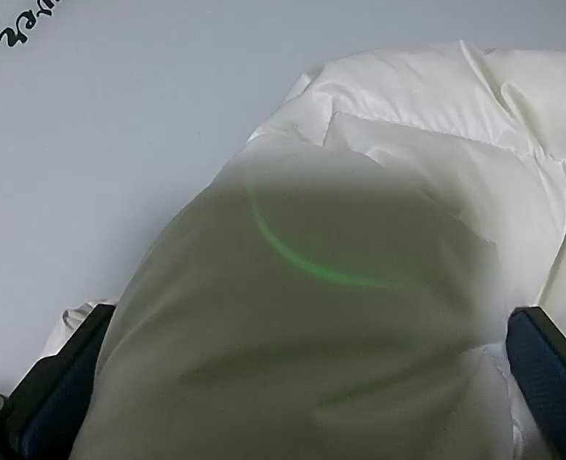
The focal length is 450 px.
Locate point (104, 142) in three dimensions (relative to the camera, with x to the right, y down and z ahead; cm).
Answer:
(-7.1, -3.3, 16.6)

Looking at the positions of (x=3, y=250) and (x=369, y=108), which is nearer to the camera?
(x=3, y=250)

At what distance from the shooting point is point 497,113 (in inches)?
6.79

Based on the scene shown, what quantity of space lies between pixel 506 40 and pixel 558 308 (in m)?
0.175

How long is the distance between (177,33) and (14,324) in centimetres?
15.3

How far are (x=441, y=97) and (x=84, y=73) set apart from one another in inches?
6.32

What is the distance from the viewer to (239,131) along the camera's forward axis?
0.175 meters

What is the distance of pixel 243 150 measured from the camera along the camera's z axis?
0.534ft

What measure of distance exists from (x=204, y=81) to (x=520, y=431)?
0.176 m

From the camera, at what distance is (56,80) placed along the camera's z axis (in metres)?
0.182

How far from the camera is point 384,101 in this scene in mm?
177

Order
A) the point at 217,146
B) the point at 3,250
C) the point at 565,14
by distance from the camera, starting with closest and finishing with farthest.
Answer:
the point at 3,250
the point at 217,146
the point at 565,14

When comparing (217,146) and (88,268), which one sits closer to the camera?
(88,268)

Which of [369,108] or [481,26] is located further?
[481,26]

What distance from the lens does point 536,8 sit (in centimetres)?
26.2

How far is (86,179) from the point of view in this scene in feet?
0.516

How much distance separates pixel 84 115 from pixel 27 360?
102 mm

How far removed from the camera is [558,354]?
0.082m

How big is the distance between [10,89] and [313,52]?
148 millimetres

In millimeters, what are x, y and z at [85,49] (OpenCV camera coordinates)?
(-99, -85, 193)

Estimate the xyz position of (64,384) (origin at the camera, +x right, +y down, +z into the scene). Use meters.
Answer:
(-0.044, 0.032, 0.080)

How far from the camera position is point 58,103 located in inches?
6.87

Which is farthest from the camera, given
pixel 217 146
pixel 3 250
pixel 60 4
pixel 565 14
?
pixel 565 14
